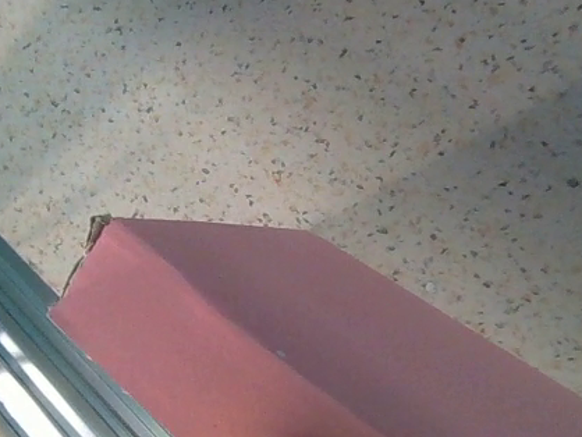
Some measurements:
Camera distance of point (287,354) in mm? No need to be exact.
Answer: ~104 millimeters
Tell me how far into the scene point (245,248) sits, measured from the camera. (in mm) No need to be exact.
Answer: ~159 millimeters
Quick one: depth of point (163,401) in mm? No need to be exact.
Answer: ~109 millimeters
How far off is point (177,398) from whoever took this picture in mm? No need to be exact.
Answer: ~108 millimeters
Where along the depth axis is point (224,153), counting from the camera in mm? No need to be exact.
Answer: ~260 millimeters
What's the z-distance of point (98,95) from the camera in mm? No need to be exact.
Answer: ~295 millimeters
